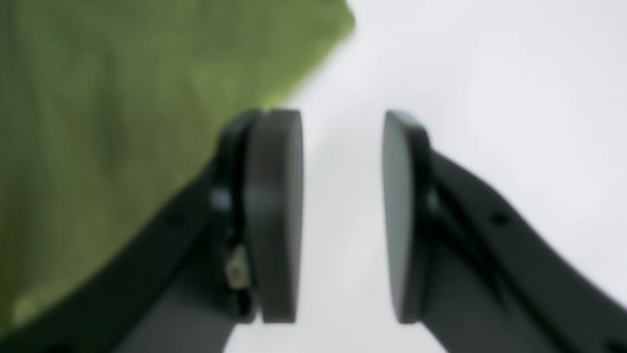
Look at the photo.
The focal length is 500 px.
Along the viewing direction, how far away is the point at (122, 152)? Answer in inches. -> Estimated at 9.1 in.
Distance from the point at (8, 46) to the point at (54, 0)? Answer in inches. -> About 1.2 in apart.
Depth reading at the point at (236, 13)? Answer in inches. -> 10.1 in, roughly.
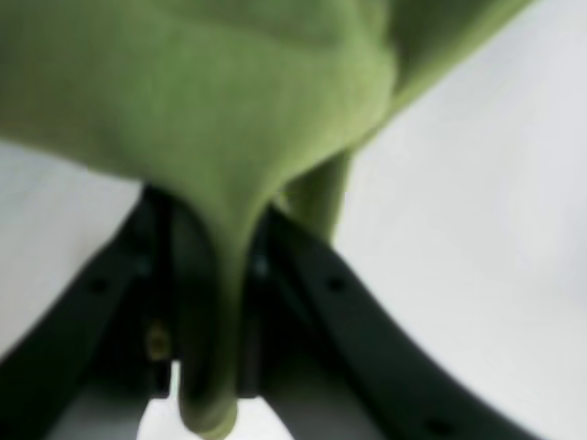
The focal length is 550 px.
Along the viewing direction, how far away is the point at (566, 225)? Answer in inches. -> Estimated at 7.3 in.
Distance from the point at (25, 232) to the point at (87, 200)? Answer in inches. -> About 1.0 in apart.
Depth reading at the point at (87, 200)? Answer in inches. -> 7.0 in, roughly.
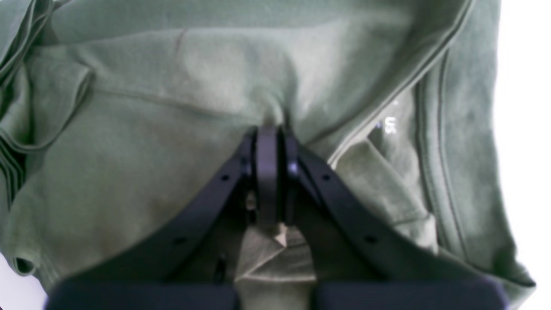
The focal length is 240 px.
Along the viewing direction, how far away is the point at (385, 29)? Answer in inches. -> Estimated at 4.5 in.
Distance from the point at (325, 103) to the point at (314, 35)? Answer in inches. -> About 1.3 in apart.
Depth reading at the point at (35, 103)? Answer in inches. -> 5.2 in, roughly.
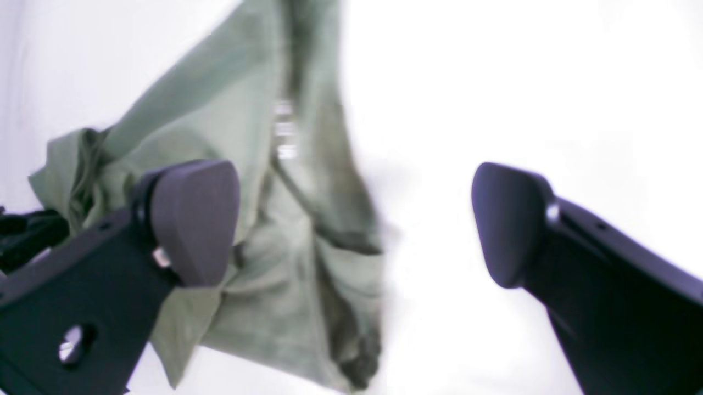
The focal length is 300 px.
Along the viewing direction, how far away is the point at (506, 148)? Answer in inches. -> Estimated at 4.7 in.
